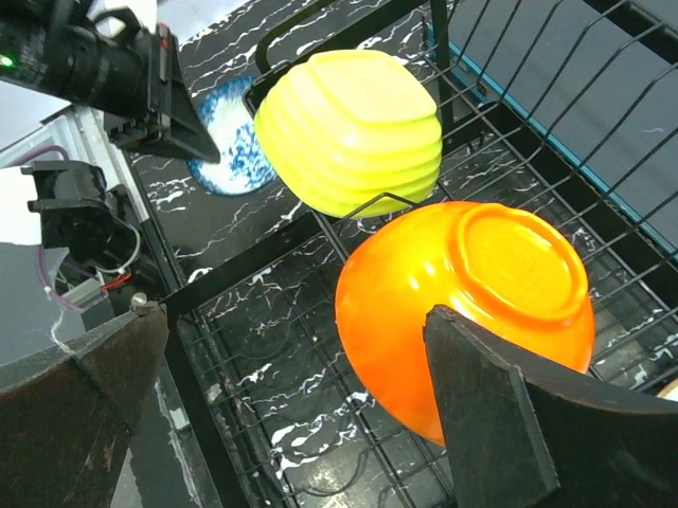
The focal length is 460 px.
So how far away from us is the surface at (653, 280) in this picture? Roughly is fine.
Answer: Looks like 400 mm.
what depth is the surface at (83, 362) at
Roughly is fine.
Answer: Approximately 92 mm.
From this vantage point, how far off is the surface at (440, 482)? Roughly is fine.
Answer: 400 mm.
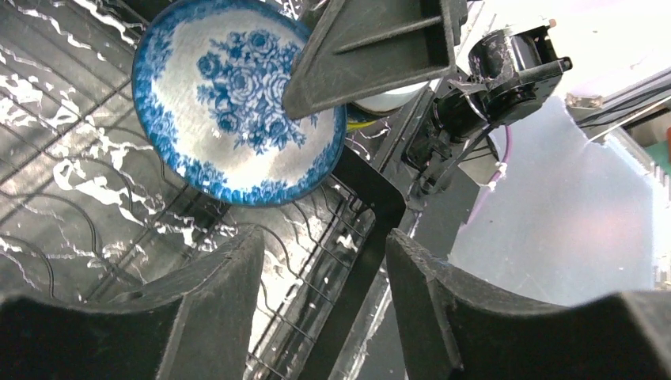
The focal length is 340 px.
So how far away from us is the surface at (77, 193) in this picture? Roughly is fine.
Answer: Looks like 257 mm.
what depth is the surface at (36, 199) at
Roughly is fine.
Answer: Approximately 245 mm.
From this vantage point, how far off is the surface at (549, 176)? Roughly is fine.
Answer: 527 mm.
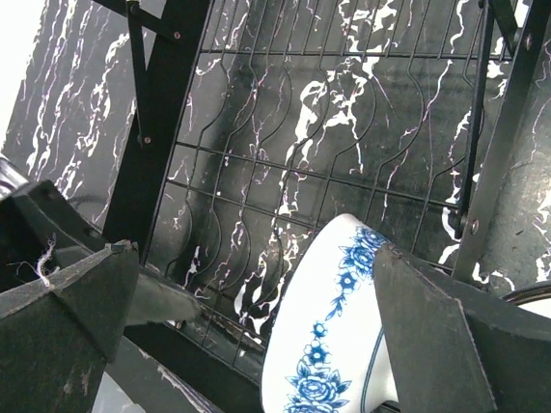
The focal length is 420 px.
So how far away from us is the surface at (171, 151) in this picture? Roughly is fine.
Answer: Looks like 410 mm.
what depth is the surface at (41, 135) at
Roughly is fine.
Answer: Approximately 615 mm.
From this vantage point, how far off is the surface at (448, 35)? Roughly is fine.
Answer: 281 mm.
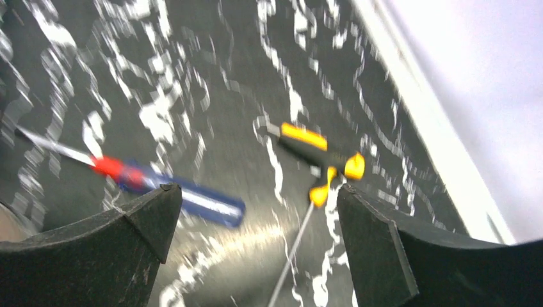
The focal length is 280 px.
So how far away from us is the surface at (439, 221) in this picture? Roughly is fine.
Answer: Looks like 236 mm.
what depth is the surface at (312, 91) at
Roughly is fine.
Answer: Approximately 272 mm.
From this vantage point, how far off is the surface at (276, 156)? Roughly is fine.
Answer: 242 mm.
